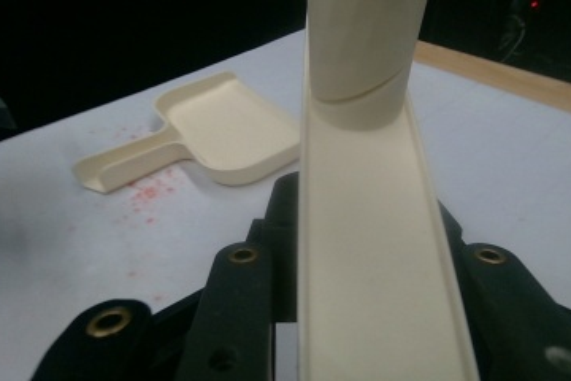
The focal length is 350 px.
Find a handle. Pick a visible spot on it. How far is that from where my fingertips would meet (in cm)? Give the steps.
Where the fingertips would meet: pixel (345, 210), depth ≈ 11.2 cm
Handle: pixel (110, 170), depth ≈ 26.7 cm
Ahead = object depth - fingertip depth = 26.7 - 11.2 = 15.5 cm
Right of the fingertips ≈ -17.1 cm
Down from the fingertips ≈ -2.2 cm
Straight-line distance = √(ahead² + right² + down²) = √(15.5² + (-17.1)² + (-2.2)²) = 23.2 cm
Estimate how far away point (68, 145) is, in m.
0.330
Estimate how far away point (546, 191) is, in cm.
24.4
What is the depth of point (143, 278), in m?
0.214
